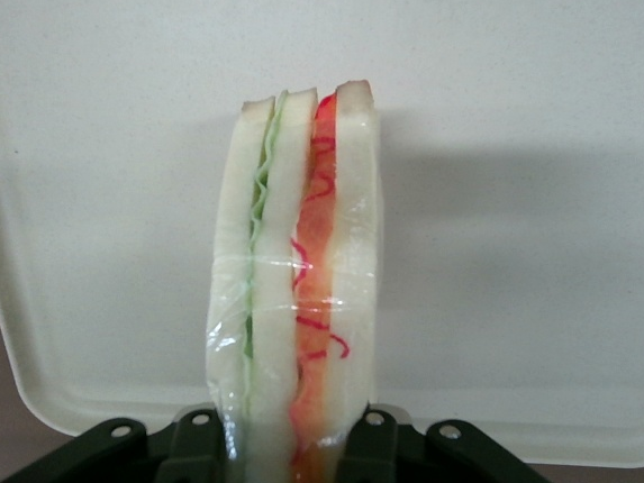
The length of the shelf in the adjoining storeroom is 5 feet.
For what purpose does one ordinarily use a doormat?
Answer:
A doormat is ordinarily used for wiping dirt and moisture from one's shoes before entering a building.
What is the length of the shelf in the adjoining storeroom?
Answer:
The shelf in the adjoining storeroom is 5 feet long.
Next, the distance between the point at (500, 153) and the point at (508, 243).
Answer:
0.045 meters
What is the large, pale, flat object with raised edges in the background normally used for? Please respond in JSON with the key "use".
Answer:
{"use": "holding or carrying items such as food"}
Measure how far the point at (415, 298) and the sandwich at (300, 307) are from each other.
Answer:
0.123 meters
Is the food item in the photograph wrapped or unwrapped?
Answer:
The food item is wrapped in clear plastic.
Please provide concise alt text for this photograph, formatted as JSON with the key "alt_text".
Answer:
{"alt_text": "A wrapped sandwich with green and red-orange layers positioned between black gripper fingers above a pale tray."}
how far away is the point at (586, 402) from the camera in this shot
Answer:
0.237 meters
